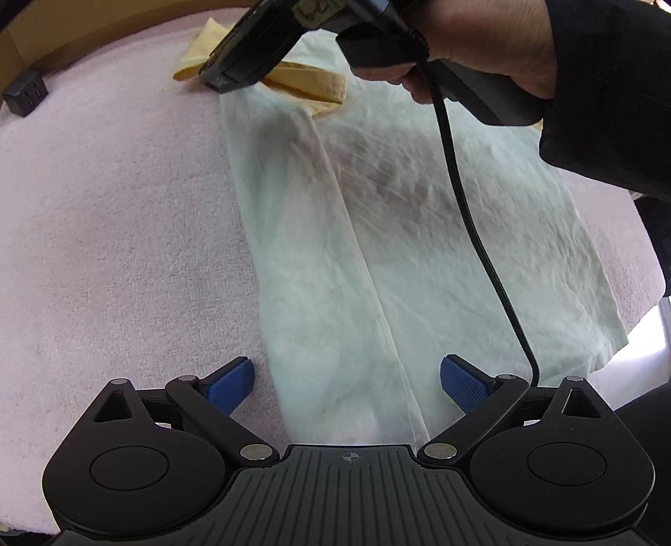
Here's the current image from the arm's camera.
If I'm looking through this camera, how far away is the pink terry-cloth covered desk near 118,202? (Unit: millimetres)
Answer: 156 mm
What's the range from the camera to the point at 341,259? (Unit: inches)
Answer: 6.7 in
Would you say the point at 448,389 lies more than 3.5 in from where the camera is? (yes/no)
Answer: yes
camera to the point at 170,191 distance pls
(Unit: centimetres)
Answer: 16.5 cm
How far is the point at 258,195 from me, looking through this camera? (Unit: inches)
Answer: 6.8 in
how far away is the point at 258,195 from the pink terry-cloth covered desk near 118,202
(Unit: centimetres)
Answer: 9.7 cm
